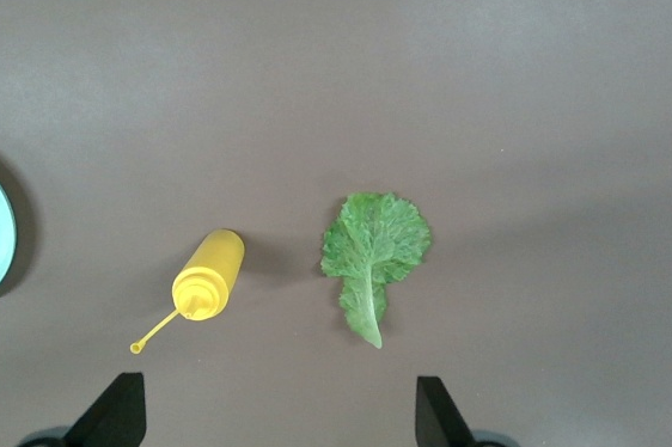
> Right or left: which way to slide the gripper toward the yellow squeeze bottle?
Confirmed: left.
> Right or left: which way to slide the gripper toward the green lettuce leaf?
Confirmed: right.
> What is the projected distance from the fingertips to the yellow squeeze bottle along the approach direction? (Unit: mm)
Roughly 209 mm ahead of the tips.
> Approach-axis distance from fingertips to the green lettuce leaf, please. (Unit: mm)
346 mm.
